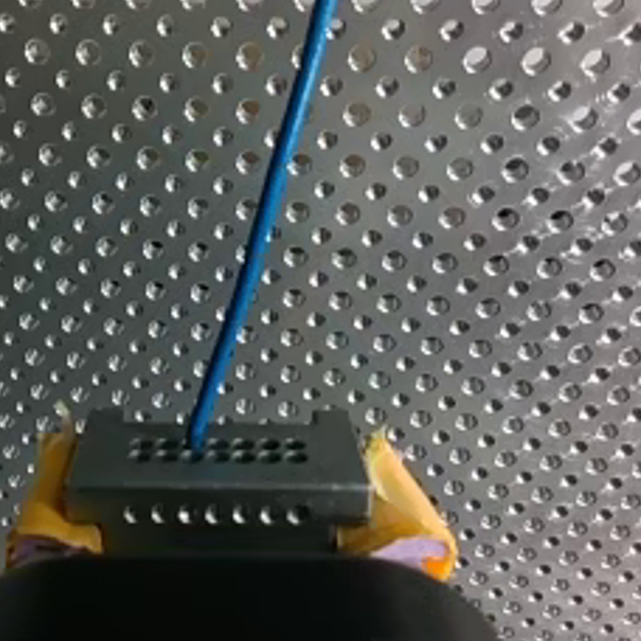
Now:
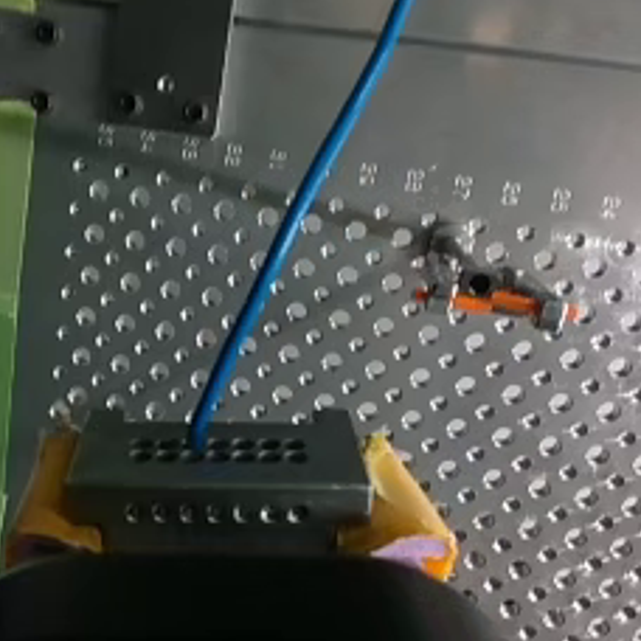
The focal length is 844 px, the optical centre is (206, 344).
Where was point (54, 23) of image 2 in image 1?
out of view
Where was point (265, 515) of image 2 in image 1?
moved
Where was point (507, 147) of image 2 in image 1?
out of view
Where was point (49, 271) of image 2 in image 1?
out of view
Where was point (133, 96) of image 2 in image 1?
out of view
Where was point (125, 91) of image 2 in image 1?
out of view
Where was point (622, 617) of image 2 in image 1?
out of view
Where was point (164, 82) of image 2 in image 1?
out of view
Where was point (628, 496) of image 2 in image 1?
out of view
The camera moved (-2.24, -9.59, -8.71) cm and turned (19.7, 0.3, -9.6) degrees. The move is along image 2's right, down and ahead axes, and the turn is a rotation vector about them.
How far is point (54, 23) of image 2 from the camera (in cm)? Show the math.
Same point in image 1: out of view, so can't triangulate
Depth ≈ 38.1 cm
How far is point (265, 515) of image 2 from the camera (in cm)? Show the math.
Same point in image 1: it moved, so can't triangulate
Depth ≈ 11.6 cm
